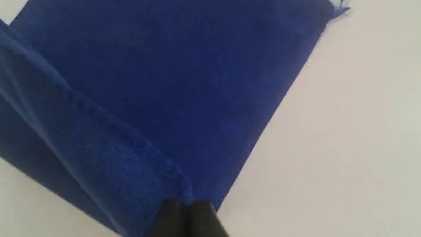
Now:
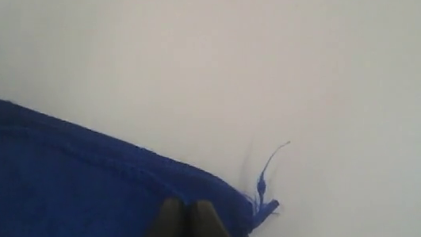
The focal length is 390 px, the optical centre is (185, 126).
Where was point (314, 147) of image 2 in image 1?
out of view
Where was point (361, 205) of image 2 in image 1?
[397, 19]
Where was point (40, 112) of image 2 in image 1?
out of view
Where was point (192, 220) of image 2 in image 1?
on the gripper
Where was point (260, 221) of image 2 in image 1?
[337, 15]
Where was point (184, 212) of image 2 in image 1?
on the gripper
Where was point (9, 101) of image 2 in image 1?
out of view
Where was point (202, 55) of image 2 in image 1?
out of view
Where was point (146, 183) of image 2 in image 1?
out of view
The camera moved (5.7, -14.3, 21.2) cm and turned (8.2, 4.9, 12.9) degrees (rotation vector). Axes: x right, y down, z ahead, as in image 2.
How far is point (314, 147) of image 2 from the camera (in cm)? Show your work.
Same point in image 1: out of view, so can't triangulate
Depth ≈ 25.2 cm
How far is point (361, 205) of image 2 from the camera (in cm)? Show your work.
Same point in image 1: (397, 19)
Lens distortion: small
Corrected for the turn = (397, 19) rotated by (-8.2, -4.9, -12.9) degrees = (329, 42)
Disparity in y = 42 − 205 = -163 px
Pixels from centre = 42 − 126 = -84 px
Depth = (focal length × move down − pixels from centre × move ahead) / disparity = (390 × (-14.3) − (-84) × 21.2) / (-163) = (-5577 − (-1780.8)) / (-163) = -3796.2 / (-163) = 23.3 cm
